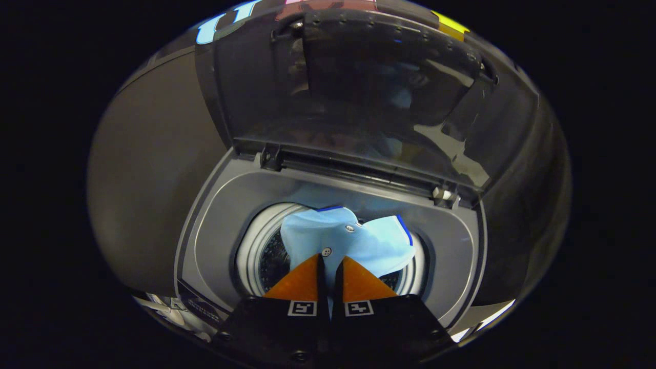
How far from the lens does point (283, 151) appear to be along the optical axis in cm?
24.2

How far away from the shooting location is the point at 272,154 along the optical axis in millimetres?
240

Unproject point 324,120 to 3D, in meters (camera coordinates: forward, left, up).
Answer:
(0.181, 0.010, 0.091)

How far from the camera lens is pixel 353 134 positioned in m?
0.19

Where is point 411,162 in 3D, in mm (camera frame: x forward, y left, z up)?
(201, -105, 38)

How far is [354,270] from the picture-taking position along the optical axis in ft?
0.36

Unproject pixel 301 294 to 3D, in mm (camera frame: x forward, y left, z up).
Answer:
(78, 19, -75)

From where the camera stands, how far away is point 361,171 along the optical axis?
233 millimetres

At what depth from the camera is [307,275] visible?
10.3 centimetres

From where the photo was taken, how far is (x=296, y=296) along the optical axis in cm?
7.6

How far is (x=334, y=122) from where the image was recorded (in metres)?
0.18

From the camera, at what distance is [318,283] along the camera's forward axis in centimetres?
9.4
